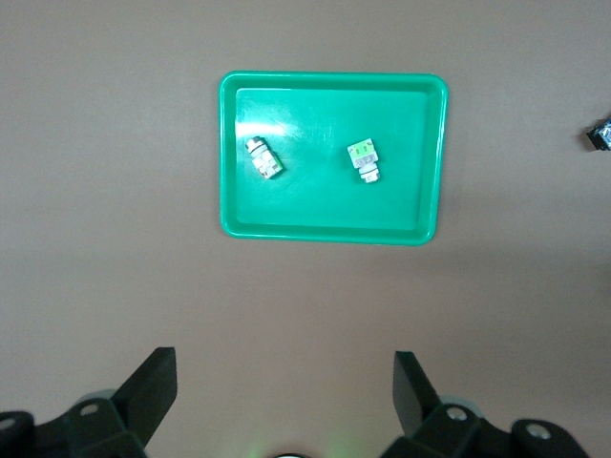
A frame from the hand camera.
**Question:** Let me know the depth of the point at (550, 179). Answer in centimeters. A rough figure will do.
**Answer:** 57 cm

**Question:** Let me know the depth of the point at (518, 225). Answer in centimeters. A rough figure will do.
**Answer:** 59 cm

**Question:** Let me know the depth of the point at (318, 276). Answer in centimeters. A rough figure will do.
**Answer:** 63 cm

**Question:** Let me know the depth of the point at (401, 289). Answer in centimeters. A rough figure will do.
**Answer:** 62 cm

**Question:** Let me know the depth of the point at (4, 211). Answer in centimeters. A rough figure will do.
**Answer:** 63 cm

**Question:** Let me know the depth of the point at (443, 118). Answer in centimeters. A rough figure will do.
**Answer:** 54 cm

